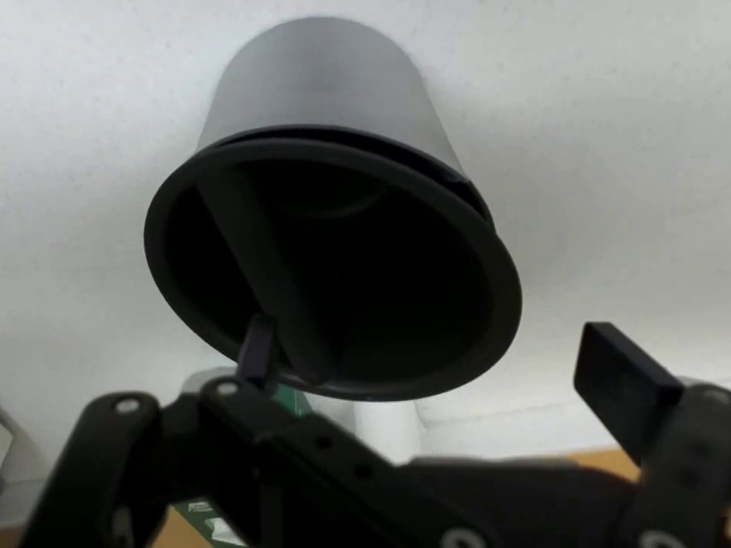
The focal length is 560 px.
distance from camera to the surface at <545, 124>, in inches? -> About 16.1 in from the camera.
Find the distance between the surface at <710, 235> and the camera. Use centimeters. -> Roughly 49.9 cm from the viewpoint.
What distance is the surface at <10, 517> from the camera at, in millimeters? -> 660 mm or so.
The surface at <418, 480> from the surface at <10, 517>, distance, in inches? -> I'd say 30.4 in.
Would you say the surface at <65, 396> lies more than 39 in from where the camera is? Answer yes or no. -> No.
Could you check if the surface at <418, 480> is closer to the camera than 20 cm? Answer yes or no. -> Yes.
